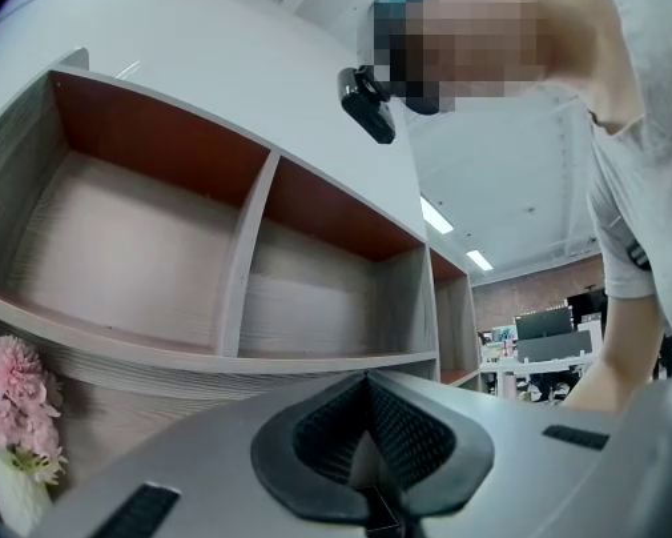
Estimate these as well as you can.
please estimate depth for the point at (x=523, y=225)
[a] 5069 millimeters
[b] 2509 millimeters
b
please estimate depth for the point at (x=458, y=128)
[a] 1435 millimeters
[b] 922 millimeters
a
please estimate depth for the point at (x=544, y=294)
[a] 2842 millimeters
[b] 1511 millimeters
a
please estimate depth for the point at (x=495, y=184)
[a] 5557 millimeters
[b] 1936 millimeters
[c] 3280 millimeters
b
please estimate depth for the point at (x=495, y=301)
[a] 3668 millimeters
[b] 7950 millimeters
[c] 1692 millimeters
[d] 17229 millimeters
a
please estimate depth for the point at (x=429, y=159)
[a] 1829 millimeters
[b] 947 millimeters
a
